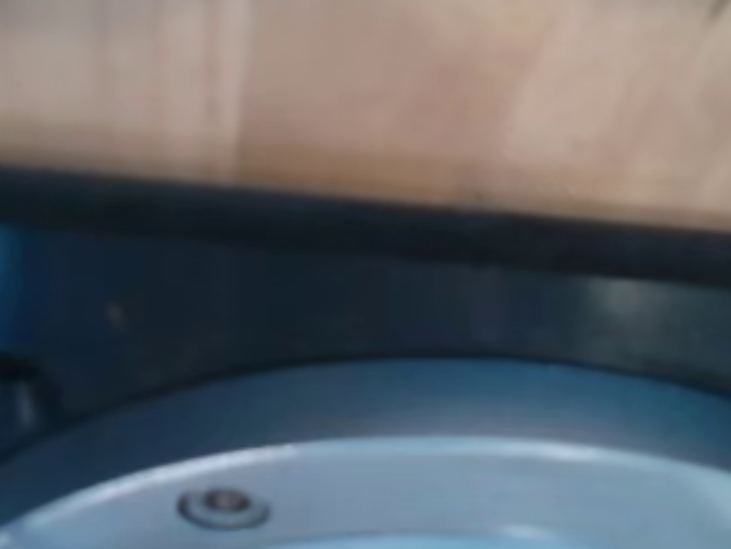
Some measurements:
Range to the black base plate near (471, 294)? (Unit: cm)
13.7 cm
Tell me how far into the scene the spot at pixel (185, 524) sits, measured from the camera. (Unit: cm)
14.5 cm
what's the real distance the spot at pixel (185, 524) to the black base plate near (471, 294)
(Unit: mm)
35 mm
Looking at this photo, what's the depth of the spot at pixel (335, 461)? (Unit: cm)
13.7 cm
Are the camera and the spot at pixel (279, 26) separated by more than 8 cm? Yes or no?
yes
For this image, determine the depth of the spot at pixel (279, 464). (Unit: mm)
137 mm
